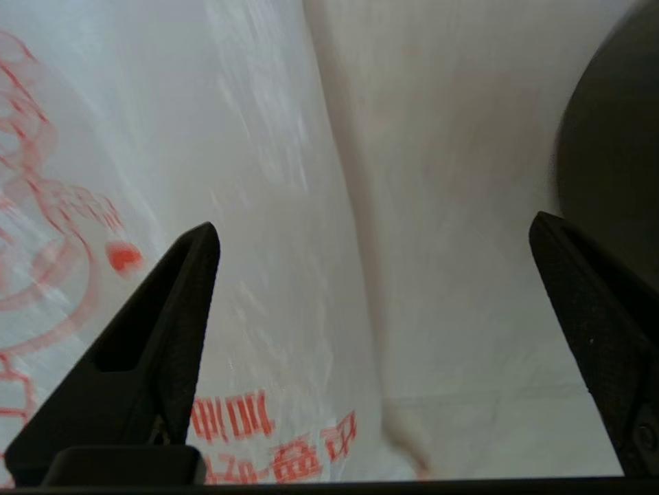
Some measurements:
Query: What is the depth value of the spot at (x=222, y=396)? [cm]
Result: 23.5 cm.
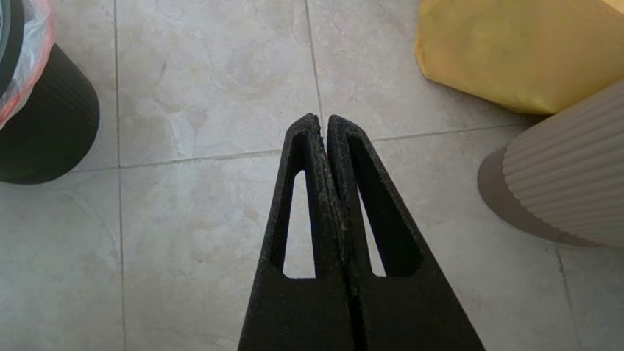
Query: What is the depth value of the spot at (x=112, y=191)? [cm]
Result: 67.3 cm.
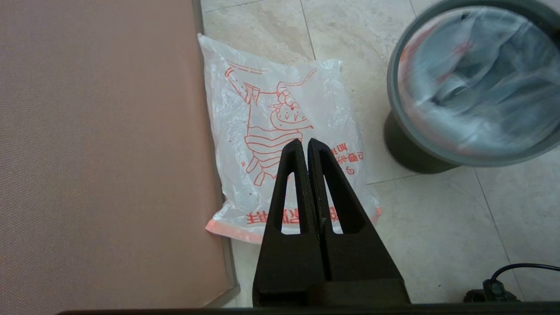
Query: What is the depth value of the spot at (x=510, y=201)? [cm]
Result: 66.5 cm.
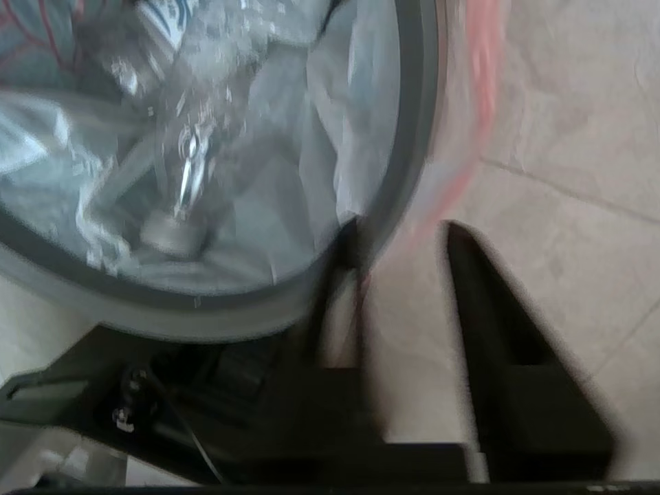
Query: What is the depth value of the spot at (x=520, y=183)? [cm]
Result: 42.0 cm.
